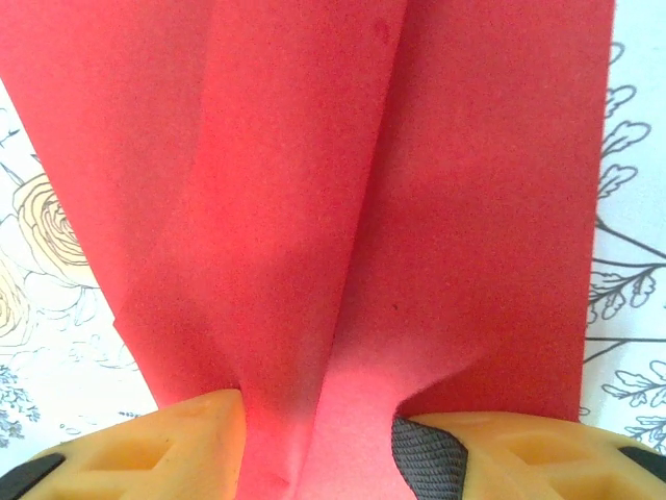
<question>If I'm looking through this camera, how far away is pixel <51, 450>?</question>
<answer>2.5 inches</answer>
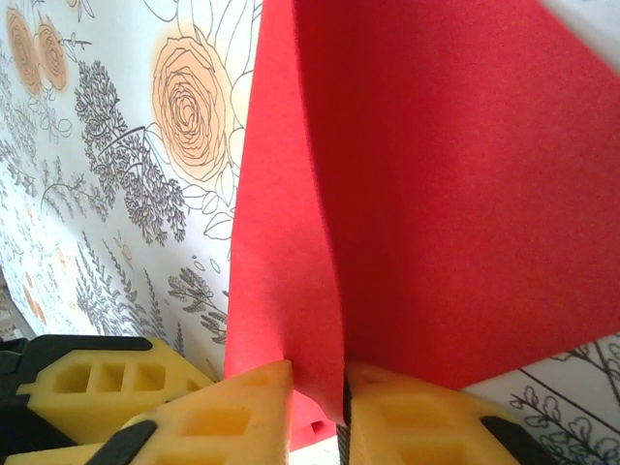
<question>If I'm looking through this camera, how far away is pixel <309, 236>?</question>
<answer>3.1 inches</answer>
